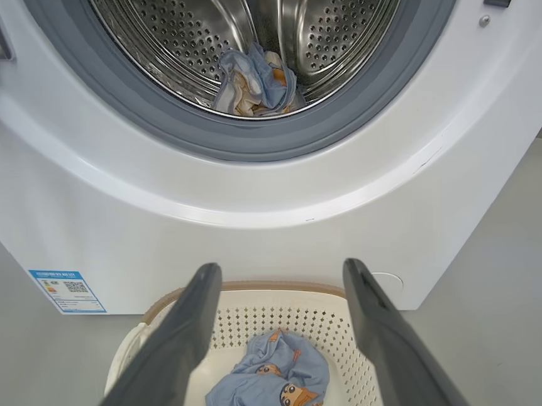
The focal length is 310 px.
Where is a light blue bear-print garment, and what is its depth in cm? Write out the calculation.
Location: (264, 401)
Edge pixels: (212, 389), (326, 389)
Size in pixels = 326 - 212 = 114 px
Physical size ~ 14.3 cm
Distance = focal length * physical size / size in pixels = 310 * 14.3 / 114 = 38.9 cm
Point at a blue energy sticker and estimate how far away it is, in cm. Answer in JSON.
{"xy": [63, 283], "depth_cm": 39.6}
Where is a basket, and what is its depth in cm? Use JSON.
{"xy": [264, 307], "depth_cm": 42.0}
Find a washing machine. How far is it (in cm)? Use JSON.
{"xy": [138, 185], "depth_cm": 31.8}
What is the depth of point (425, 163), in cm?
31.0
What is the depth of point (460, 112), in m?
0.284
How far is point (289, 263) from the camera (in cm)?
40.4
